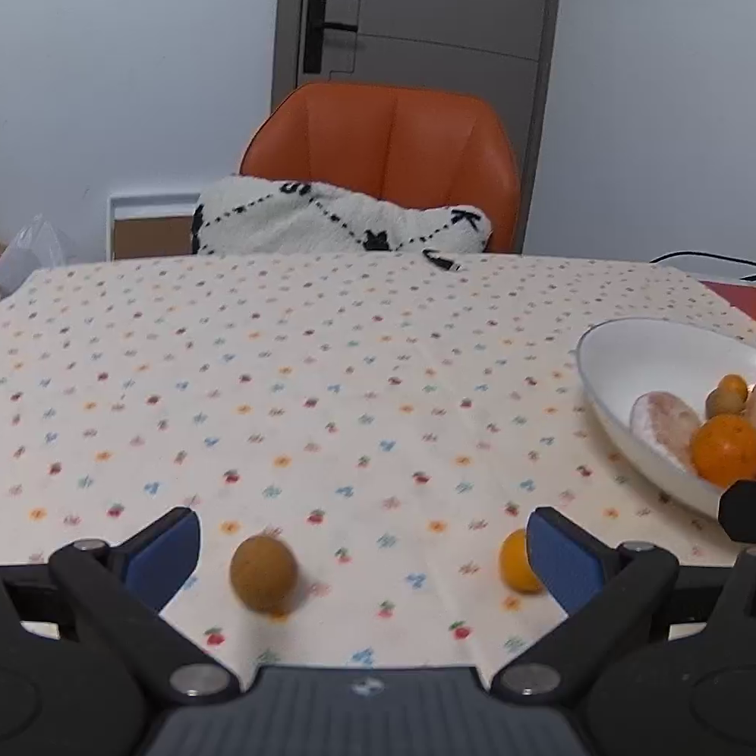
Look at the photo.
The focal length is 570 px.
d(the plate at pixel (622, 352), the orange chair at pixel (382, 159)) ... 0.73 m.
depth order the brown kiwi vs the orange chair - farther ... The orange chair.
